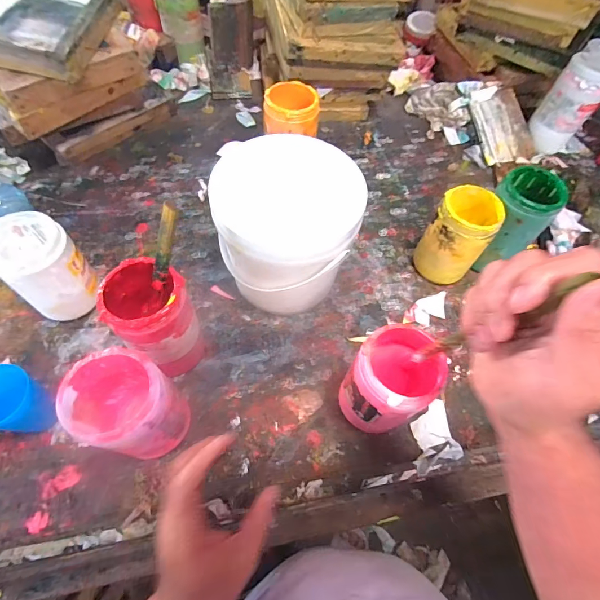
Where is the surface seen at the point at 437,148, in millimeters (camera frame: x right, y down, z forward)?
(318, -351, 836)

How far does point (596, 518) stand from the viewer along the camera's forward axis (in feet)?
0.783

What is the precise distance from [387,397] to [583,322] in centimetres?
21.3

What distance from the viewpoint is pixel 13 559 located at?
0.493 meters

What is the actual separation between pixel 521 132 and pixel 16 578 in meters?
1.159

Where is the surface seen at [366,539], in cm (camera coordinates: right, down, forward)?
(23.2, 83.0, 125.2)

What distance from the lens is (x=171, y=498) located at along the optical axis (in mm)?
310

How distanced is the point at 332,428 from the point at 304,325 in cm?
16.2

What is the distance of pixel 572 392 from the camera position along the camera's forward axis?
193 millimetres

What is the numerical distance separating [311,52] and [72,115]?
466mm

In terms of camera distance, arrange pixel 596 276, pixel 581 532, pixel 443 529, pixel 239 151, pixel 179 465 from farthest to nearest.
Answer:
pixel 443 529 > pixel 239 151 > pixel 179 465 > pixel 581 532 > pixel 596 276

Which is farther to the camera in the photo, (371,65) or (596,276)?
(371,65)

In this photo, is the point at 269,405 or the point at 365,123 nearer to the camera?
the point at 269,405

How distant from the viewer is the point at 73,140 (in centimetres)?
71.7

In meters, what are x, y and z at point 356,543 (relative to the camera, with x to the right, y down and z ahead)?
(0.193, 0.836, 1.240)

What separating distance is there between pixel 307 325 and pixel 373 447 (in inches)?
8.12

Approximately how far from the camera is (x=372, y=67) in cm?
75.1

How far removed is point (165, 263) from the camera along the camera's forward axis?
40.7 cm

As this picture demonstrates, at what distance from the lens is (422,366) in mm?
436

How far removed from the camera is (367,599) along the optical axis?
0.318 metres

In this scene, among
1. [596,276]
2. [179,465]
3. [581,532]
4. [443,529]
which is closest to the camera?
[596,276]

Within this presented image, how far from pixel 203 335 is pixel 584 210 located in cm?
77.6

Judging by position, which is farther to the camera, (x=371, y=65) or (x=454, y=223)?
(x=371, y=65)
